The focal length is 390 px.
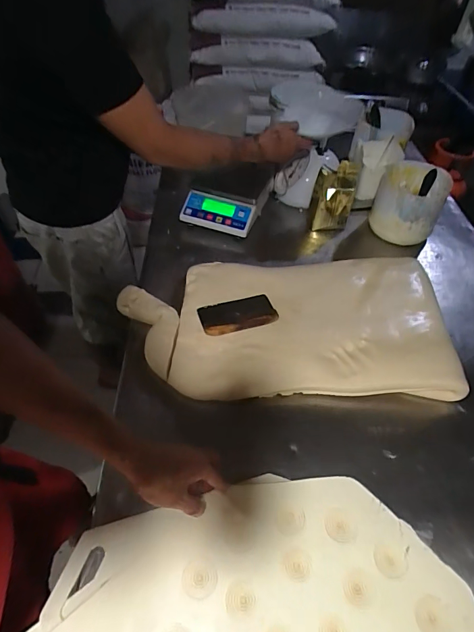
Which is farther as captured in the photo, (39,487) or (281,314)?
(281,314)

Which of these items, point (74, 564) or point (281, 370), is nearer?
point (74, 564)

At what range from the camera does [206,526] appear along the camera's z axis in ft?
1.738

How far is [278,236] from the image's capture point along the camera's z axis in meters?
0.995

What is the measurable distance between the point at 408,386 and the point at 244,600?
0.417 meters

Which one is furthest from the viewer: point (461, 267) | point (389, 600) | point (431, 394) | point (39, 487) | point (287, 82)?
point (287, 82)

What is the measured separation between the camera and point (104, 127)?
2.560 ft

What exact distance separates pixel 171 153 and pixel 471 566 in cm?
90.4

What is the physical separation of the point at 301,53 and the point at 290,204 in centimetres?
156.9

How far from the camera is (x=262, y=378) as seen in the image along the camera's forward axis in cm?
68.0

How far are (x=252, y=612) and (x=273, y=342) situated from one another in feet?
1.318

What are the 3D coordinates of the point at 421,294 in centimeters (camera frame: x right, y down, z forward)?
(39.1, -4.6, 82.1)

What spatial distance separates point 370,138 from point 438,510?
0.947 m

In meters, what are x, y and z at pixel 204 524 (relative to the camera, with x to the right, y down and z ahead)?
(-0.045, 0.285, 0.530)

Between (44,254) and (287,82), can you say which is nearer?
(44,254)

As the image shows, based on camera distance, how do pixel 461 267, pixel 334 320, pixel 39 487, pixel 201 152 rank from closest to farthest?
1. pixel 39 487
2. pixel 334 320
3. pixel 201 152
4. pixel 461 267

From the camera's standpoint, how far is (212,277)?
826mm

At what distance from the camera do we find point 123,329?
3.919 feet

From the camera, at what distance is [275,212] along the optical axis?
42.20 inches

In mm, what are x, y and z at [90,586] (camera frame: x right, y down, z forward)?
(-182, 335, 480)

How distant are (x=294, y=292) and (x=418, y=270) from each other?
287mm

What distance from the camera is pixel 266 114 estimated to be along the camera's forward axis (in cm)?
203.0

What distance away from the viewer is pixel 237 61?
2.086m
